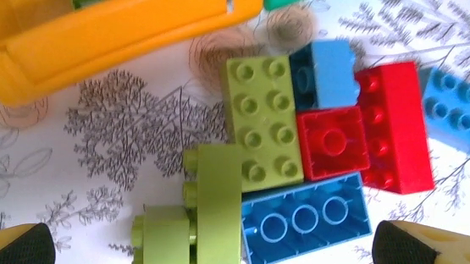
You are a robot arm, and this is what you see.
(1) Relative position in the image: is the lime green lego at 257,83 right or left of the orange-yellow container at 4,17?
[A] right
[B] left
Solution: A
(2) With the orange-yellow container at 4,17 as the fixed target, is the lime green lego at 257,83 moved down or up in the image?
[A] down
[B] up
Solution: B
